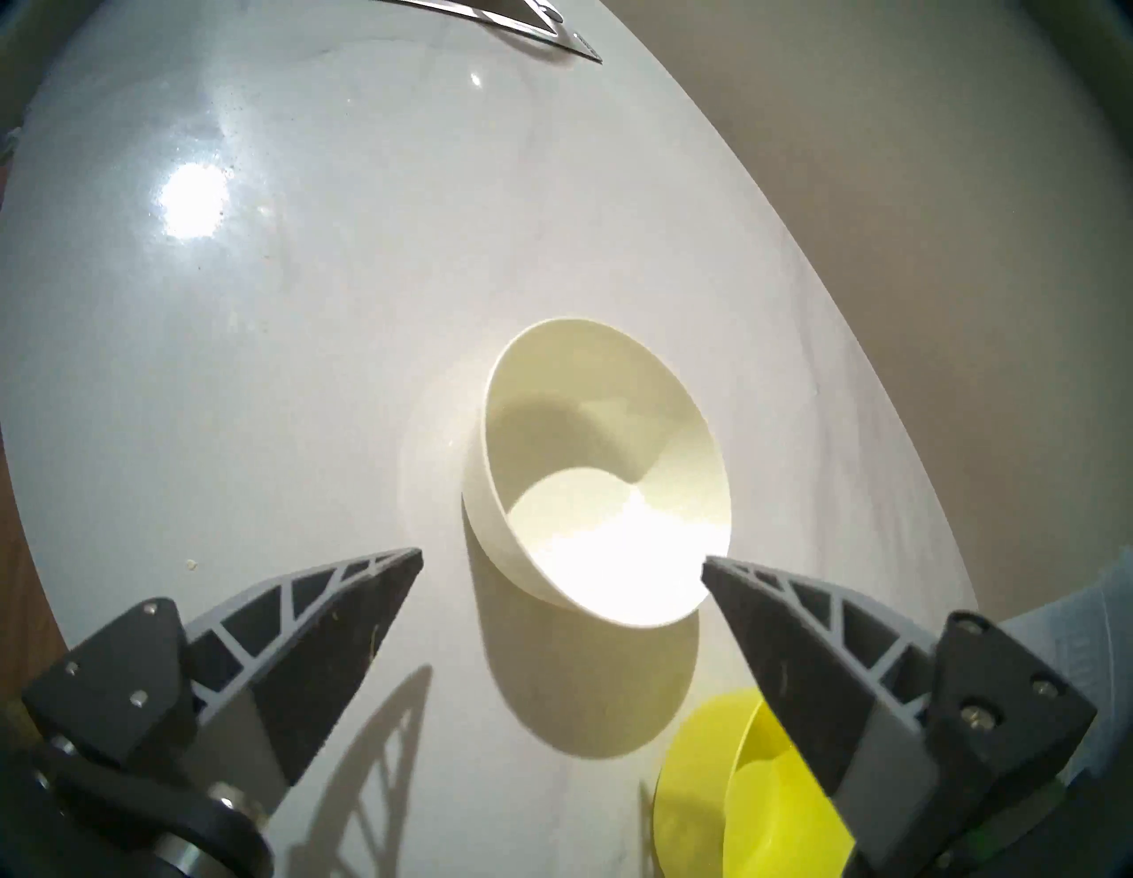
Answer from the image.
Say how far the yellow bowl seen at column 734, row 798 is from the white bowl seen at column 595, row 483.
16.7 cm
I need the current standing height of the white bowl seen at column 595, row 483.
4.6 cm
